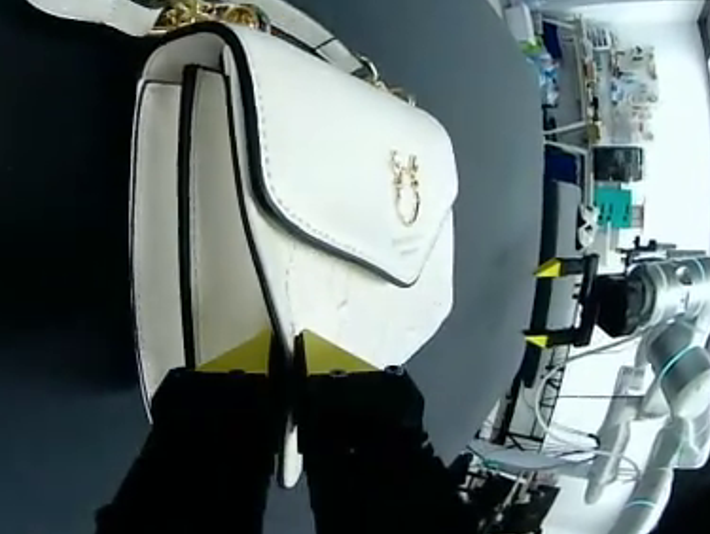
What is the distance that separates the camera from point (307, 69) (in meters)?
0.119

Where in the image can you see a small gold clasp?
(404,186)

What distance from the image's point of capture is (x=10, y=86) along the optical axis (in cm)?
9.0

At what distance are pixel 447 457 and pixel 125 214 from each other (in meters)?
0.561

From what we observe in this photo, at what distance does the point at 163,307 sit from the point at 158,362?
0.023 meters

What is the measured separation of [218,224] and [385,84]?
0.210m

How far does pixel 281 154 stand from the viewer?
107mm

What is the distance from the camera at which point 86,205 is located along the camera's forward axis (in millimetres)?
126

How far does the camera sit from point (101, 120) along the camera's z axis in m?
0.124

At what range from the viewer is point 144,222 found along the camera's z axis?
0.125 m

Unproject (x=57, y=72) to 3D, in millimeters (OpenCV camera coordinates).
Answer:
(-108, -68, 104)

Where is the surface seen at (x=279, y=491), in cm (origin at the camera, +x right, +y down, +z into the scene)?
(-4.5, 16.1, 24.9)

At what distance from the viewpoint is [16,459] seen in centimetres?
10.9

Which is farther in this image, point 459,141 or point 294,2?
point 459,141

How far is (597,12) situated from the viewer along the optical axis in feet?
10.445

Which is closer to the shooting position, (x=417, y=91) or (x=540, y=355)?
(x=417, y=91)

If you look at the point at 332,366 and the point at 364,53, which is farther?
the point at 364,53

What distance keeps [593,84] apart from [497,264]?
13.906 ft
